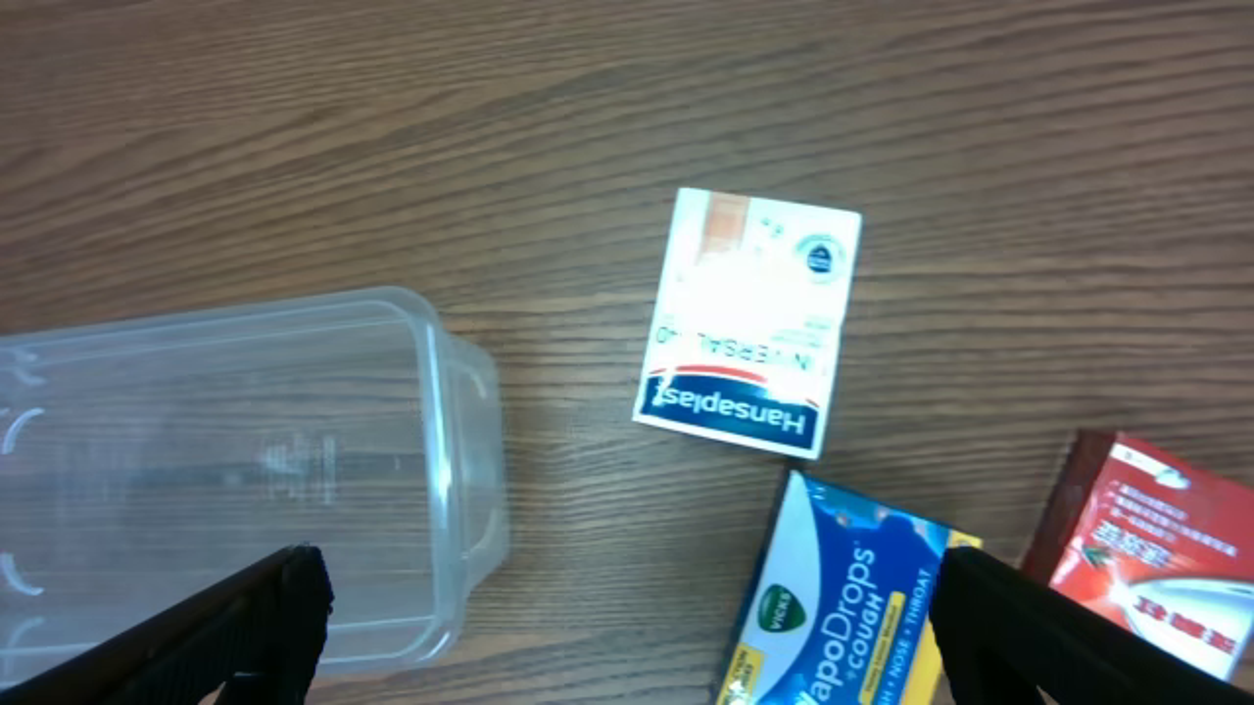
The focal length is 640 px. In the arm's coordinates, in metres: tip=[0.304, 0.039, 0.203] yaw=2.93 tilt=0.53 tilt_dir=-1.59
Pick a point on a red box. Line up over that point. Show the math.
Red box: pixel (1157, 539)
Where the gripper would land: (673, 464)
Error right in the image ≈ 0.192 m
Error up in the image ≈ -0.023 m
Image right, in the arm's axes = (cos(yaw), sin(yaw)) = (cos(2.93), sin(2.93)) = (-0.978, 0.210)
Image up, in the arm's axes = (-sin(yaw), cos(yaw)) = (-0.210, -0.978)
Move = error right * image right + error up * image up = 0.192 * (-0.978, 0.210) + (-0.023) * (-0.210, -0.978) = (-0.183, 0.063) m
Target = tip + move = (0.304, 0.039) + (-0.183, 0.063) = (0.121, 0.102) m
Length of the move = sqrt((-0.183)^2 + 0.063^2) = 0.194 m
Already lined up (within 0.02 m)? 0.194 >= 0.02, so no
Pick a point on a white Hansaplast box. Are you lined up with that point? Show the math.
White Hansaplast box: pixel (755, 316)
Where the gripper would land: (673, 464)
Error right in the image ≈ 0.036 m
Error up in the image ≈ 0.067 m
Image right, in the arm's axes = (cos(yaw), sin(yaw)) = (cos(2.93), sin(2.93)) = (-0.978, 0.210)
Image up, in the arm's axes = (-sin(yaw), cos(yaw)) = (-0.210, -0.978)
Move = error right * image right + error up * image up = 0.036 * (-0.978, 0.210) + 0.067 * (-0.210, -0.978) = (-0.049, -0.058) m
Target = tip + move = (0.304, 0.039) + (-0.049, -0.058) = (0.255, -0.019) m
Length of the move = sqrt((-0.049)^2 + (-0.058)^2) = 0.076 m
Lined up (within 0.02 m)? 0.076 >= 0.02, so no
